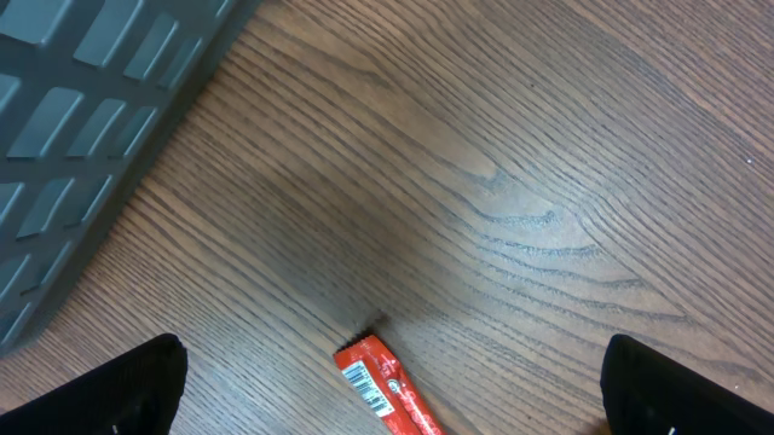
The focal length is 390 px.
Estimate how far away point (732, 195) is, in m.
0.214
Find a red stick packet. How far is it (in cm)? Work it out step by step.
Position in the image: (369, 364)
Opposite edges: (371, 408), (407, 378)
Span in the image = sqrt((407 - 371)**2 + (408 - 378)**2) = 47 px
Real span ~ 2.6 cm
Distance = focal length * real span / span in the image = 390 * 2.6 / 47 = 21.6 cm
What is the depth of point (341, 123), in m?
0.218
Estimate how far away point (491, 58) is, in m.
0.212
